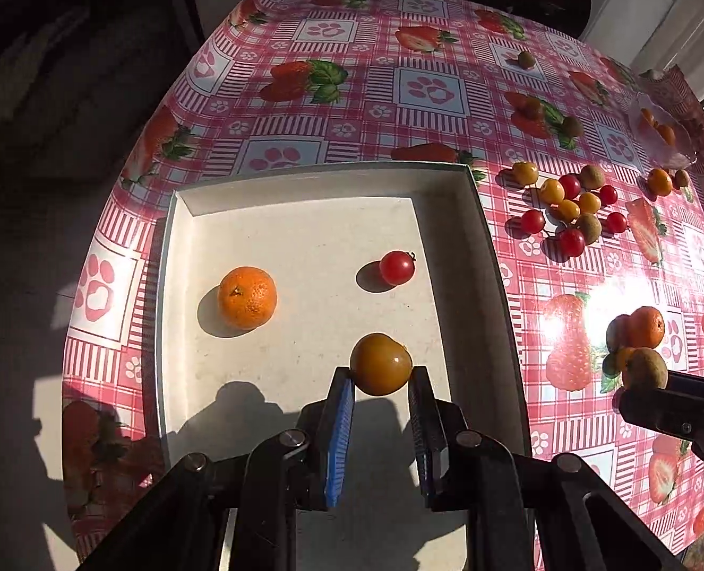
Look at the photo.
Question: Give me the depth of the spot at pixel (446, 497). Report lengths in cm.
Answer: About 6.4 centimetres.

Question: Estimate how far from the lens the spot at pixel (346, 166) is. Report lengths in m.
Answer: Depth: 0.209 metres.

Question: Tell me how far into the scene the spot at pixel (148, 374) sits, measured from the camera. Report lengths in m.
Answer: The depth is 0.193 metres.

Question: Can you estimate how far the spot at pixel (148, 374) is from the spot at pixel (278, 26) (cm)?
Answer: They're about 42.5 centimetres apart.

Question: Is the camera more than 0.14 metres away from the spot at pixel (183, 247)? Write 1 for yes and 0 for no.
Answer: 1

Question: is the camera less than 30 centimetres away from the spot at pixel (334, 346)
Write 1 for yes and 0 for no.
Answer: 1

